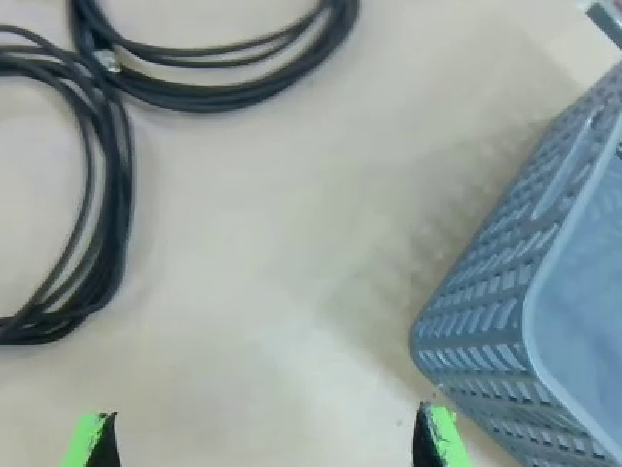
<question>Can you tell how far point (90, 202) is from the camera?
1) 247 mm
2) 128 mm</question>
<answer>1</answer>
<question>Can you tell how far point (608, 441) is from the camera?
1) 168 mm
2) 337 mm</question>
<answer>1</answer>
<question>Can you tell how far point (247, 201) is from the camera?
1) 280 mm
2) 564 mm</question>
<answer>1</answer>
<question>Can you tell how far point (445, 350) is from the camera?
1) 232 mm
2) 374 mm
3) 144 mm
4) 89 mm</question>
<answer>1</answer>
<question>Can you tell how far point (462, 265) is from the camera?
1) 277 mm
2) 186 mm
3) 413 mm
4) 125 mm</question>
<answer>1</answer>
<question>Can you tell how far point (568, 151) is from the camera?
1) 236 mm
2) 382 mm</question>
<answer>1</answer>
